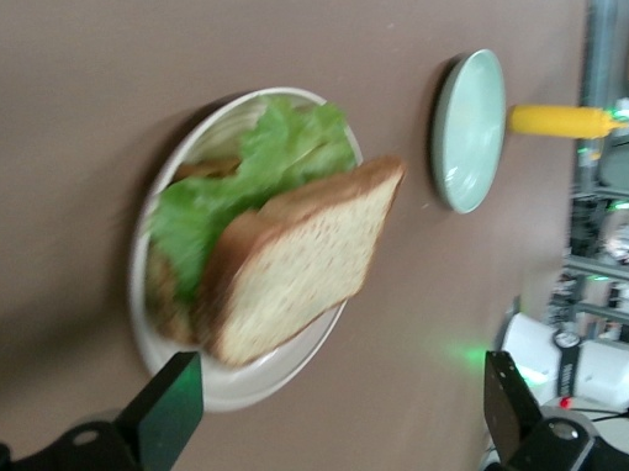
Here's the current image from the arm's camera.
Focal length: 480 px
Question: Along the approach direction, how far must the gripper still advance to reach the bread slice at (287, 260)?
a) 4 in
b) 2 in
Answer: a

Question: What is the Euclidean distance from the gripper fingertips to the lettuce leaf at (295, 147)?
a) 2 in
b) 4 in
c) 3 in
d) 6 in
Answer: d

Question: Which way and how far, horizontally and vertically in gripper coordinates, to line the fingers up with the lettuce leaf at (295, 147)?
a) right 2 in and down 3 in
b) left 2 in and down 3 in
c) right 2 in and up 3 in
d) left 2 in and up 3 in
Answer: d

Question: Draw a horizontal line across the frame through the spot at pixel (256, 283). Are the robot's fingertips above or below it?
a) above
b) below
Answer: b

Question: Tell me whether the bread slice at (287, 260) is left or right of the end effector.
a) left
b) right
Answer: a

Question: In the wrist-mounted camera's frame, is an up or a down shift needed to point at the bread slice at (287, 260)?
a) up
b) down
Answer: a

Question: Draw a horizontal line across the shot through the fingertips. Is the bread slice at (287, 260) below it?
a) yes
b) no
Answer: b

